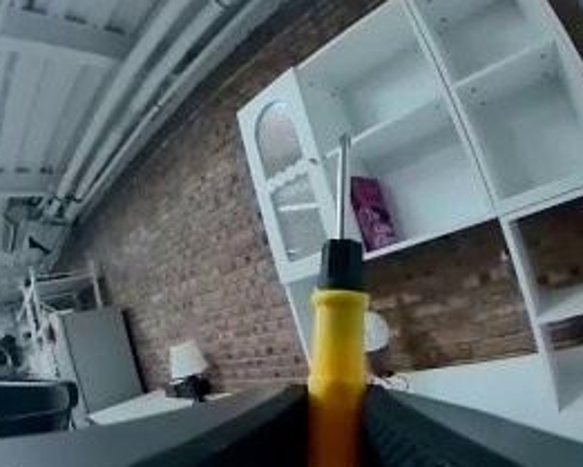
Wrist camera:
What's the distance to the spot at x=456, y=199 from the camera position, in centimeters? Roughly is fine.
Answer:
Roughly 94 cm.
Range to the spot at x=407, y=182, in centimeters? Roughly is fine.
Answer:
Roughly 105 cm.
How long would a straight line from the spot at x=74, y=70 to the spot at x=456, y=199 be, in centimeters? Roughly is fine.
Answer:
Roughly 241 cm.
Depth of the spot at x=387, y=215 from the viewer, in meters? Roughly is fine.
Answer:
Roughly 1.09 m.
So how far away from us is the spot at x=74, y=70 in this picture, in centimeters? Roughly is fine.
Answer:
Roughly 196 cm.
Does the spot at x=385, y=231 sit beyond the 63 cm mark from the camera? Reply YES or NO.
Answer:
YES.
